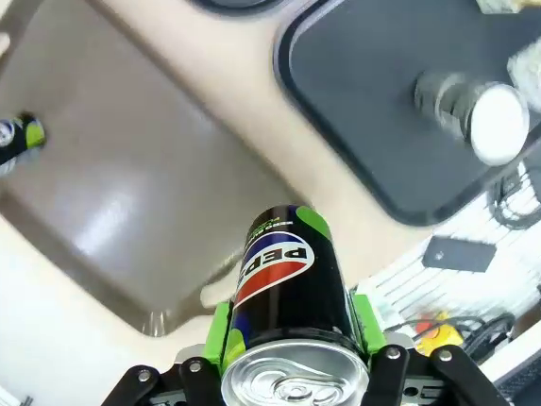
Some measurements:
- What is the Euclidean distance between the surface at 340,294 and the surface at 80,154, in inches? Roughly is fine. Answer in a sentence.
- Taking depth into account, the surface at 340,294 and the surface at 80,154 are 12 in apart.
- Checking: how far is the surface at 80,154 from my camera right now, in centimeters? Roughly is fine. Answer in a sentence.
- The camera is separated from the surface at 80,154 by 32 cm.
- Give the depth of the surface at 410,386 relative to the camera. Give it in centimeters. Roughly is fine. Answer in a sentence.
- The camera is separated from the surface at 410,386 by 9 cm.
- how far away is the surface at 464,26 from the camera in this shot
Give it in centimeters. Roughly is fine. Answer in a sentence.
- The camera is separated from the surface at 464,26 by 26 cm.
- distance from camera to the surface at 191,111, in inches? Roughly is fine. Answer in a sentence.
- From where the picture was taken, the surface at 191,111 is about 12 in away.
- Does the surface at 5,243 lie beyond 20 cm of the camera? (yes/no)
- Yes
